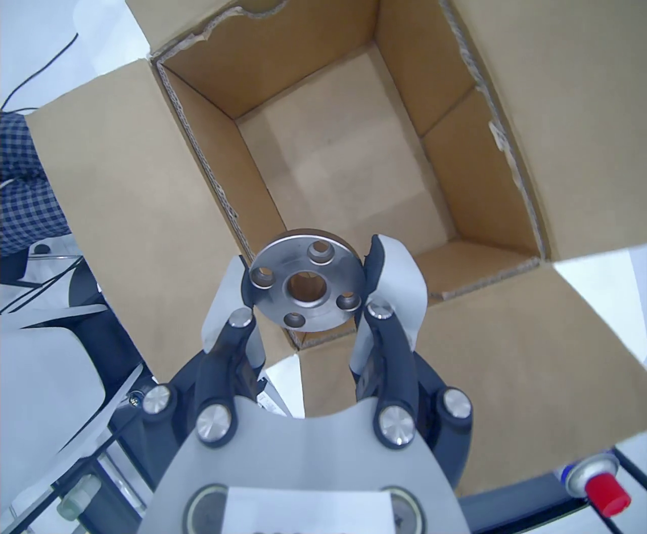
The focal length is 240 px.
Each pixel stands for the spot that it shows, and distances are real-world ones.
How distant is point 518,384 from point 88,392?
53.9 centimetres

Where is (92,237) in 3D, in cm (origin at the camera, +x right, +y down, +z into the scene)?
(-18.7, -1.9, 19.7)

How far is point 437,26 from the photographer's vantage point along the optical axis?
17.5 centimetres

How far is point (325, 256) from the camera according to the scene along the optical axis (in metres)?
0.102

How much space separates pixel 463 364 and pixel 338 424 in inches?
5.90

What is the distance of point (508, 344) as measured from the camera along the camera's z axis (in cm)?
15.9

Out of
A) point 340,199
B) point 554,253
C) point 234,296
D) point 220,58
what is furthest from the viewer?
point 340,199

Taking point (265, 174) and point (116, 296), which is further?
point (265, 174)

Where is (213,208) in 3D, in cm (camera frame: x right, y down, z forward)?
(-8.9, -4.5, 21.3)

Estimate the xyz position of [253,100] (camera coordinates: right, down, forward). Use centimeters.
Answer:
(-8.2, -21.6, 32.2)

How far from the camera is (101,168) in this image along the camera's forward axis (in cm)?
19.6

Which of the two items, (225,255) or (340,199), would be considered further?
(340,199)

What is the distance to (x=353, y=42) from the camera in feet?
0.947

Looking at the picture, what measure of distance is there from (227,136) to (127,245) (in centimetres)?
17.1

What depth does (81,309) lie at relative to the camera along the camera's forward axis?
53.7 centimetres

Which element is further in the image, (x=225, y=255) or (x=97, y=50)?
(x=97, y=50)

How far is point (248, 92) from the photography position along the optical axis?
29.8cm

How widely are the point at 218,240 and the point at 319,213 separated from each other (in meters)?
0.176

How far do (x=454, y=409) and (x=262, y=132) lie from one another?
1.236 feet

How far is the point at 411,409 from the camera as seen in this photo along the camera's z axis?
0.200 ft

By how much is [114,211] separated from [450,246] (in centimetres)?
37.3

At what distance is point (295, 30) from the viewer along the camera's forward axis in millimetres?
233

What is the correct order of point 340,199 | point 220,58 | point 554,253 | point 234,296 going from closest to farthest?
point 234,296, point 554,253, point 220,58, point 340,199
